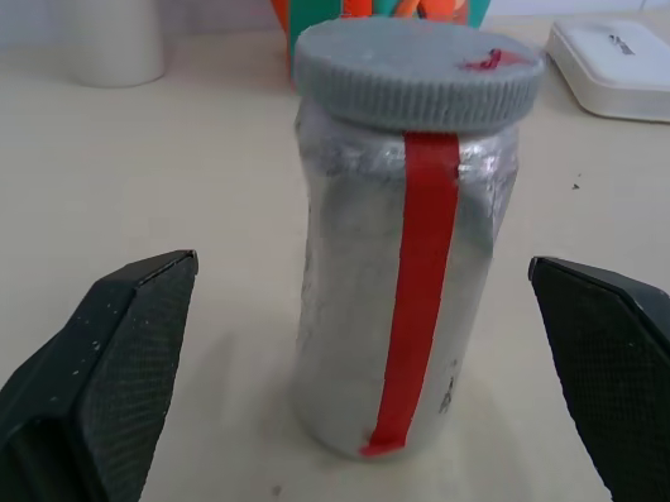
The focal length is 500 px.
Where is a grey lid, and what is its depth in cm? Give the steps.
Pixel: (417, 71)
Edges: (294, 69), (540, 83)
Span in the image = √((540 - 294)² + (83 - 69)²) = 246 px
Physical span ≈ 4.3 cm
Distance from the camera = focal length × physical span / span in the image = 500 × 4.3 / 246 = 8.7 cm
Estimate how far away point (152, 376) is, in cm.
7.7
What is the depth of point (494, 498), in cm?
12.3
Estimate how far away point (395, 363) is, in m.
0.111
